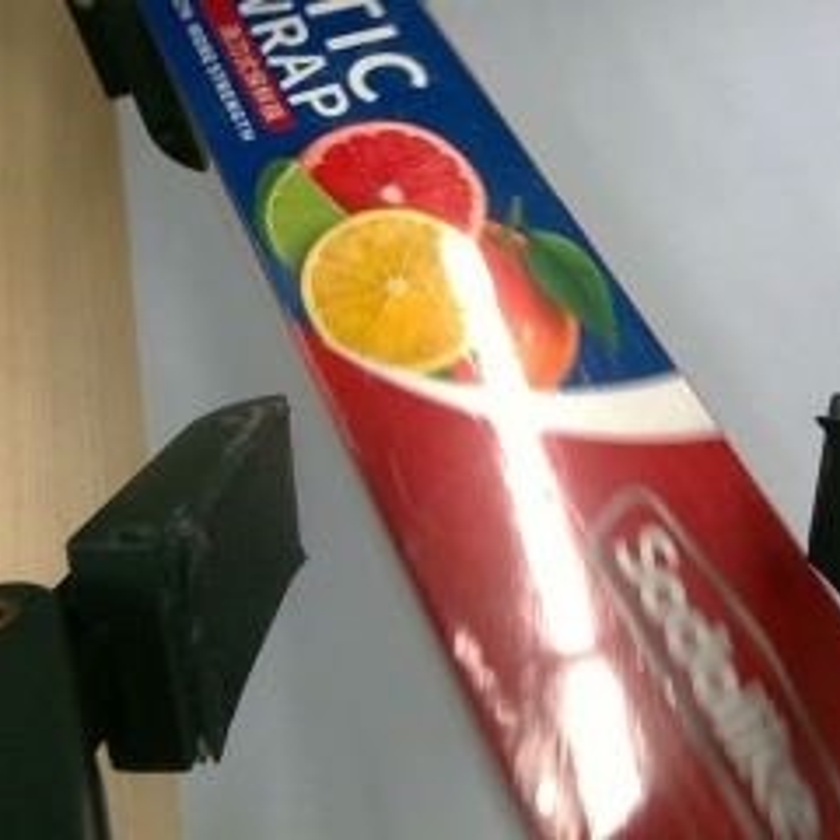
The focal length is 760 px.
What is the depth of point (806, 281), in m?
0.265
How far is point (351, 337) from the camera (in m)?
0.120
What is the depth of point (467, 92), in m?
0.142
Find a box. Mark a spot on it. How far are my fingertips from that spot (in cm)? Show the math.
Where the fingertips would meet: pixel (573, 463), depth ~ 11.2 cm
Box: pixel (691, 708), depth ~ 9.5 cm
Forward = object depth - fingertip depth = 9.5 - 11.2 = -1.7 cm
Right of the fingertips ~ 1.4 cm
Down from the fingertips ~ 3.0 cm
Distance = sqrt(forward**2 + right**2 + down**2) = sqrt((-1.7)**2 + 1.4**2 + 3.0**2) = 3.7 cm
